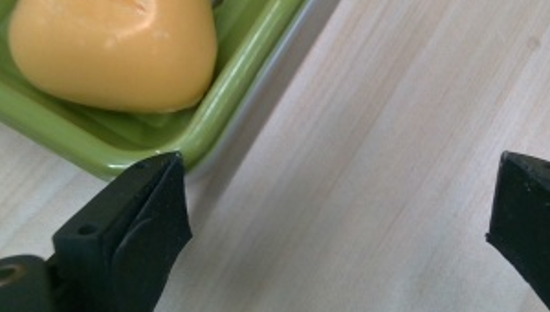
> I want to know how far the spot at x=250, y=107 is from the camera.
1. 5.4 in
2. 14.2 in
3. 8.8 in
1.
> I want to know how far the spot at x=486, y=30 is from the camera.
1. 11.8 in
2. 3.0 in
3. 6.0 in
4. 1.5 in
3.
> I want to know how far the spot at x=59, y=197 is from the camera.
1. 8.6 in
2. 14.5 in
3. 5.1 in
3.
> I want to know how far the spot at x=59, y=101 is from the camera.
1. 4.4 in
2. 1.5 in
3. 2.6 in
1.
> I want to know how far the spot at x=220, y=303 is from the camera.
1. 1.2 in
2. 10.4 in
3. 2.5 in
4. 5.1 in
4.
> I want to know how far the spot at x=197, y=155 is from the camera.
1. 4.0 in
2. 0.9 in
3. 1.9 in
1.
